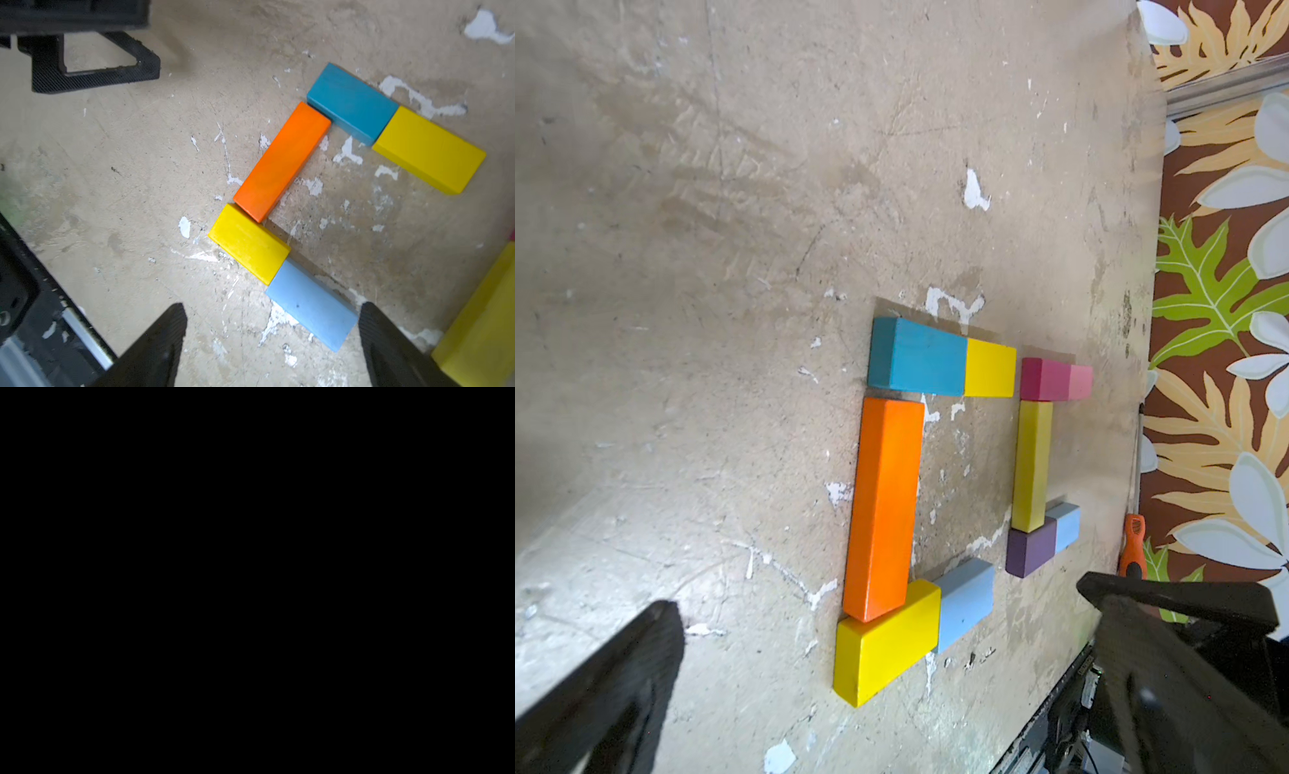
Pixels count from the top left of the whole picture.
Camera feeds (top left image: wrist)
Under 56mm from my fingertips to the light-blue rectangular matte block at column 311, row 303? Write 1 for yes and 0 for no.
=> 0
